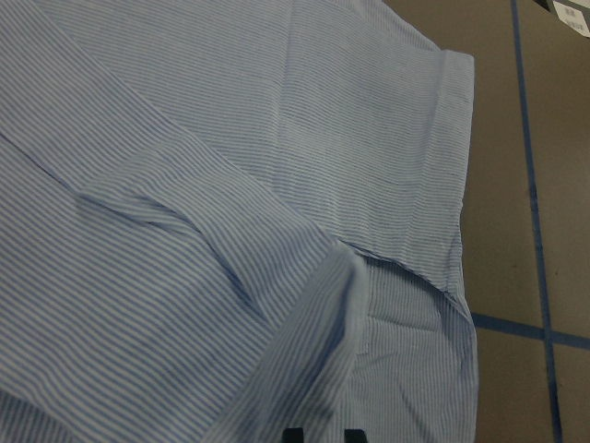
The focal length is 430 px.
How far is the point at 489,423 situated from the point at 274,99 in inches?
10.41

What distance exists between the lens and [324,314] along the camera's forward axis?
20.6 centimetres

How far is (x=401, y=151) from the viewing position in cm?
32.5

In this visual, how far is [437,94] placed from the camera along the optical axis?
0.36 metres

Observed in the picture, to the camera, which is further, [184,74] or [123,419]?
[184,74]

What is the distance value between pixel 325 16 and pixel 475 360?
0.903 feet

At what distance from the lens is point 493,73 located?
0.43 m

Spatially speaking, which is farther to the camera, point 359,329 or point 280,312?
point 280,312

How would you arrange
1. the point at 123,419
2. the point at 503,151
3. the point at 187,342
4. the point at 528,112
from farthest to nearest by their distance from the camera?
the point at 528,112
the point at 503,151
the point at 187,342
the point at 123,419

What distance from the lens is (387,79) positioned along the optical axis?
0.34 meters

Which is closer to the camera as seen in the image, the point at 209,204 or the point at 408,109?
the point at 209,204

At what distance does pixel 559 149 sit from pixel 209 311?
1.361ft

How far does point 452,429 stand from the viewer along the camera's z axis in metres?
0.27

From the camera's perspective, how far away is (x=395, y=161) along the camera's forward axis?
12.53 inches

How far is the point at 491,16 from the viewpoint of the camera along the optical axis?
1.525ft

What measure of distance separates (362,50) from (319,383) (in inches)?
10.30

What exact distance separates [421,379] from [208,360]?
0.469ft

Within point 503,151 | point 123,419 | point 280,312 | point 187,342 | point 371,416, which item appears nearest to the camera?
point 123,419

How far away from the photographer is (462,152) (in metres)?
0.36

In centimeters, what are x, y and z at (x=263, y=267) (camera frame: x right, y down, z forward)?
(-1.7, 2.3, 22.8)

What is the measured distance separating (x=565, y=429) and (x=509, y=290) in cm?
11.4

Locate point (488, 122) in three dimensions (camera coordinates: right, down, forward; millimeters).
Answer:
(180, -95, 401)

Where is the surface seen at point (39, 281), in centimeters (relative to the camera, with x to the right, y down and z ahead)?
(-11.2, 2.5, 18.7)
